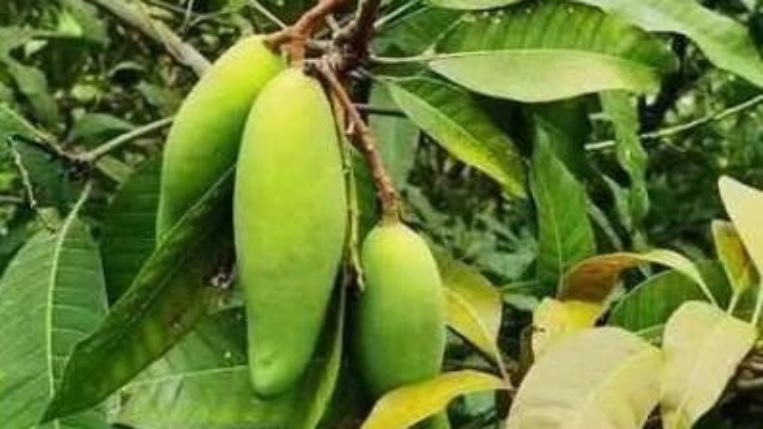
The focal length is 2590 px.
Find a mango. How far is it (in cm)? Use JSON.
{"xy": [287, 227], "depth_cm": 105.4}
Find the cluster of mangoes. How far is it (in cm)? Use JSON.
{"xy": [296, 222], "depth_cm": 105.5}
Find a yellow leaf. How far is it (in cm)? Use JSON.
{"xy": [698, 364], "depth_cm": 110.1}
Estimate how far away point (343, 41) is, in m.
1.150
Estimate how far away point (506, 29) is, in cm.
126.6
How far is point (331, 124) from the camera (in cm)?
108.2
